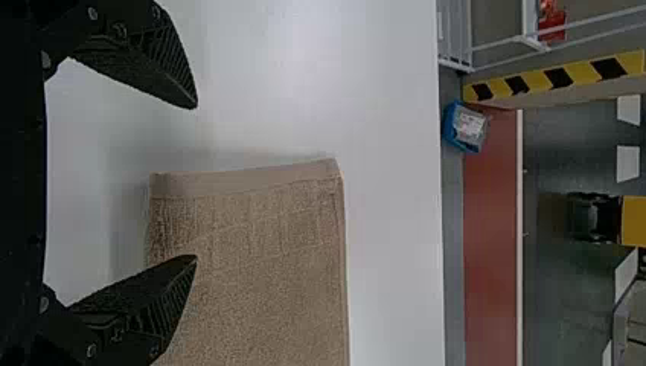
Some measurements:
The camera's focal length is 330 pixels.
camera depth of the point at (166,189) - 21.2 cm
proximity winner the point at (89,231) vs the point at (416,243) - the point at (89,231)
the point at (349,75) depth estimate - 30.8 cm
3D distance between the point at (166,189) and the point at (416,243) - 27.5 cm
the point at (171,142) distance from viewpoint - 21.5 cm
measured depth of the point at (244,247) - 24.5 cm
sensor-to-point at (416,31) distance - 36.6 cm
d(the point at (416,31), the point at (244,247)) - 29.7 cm
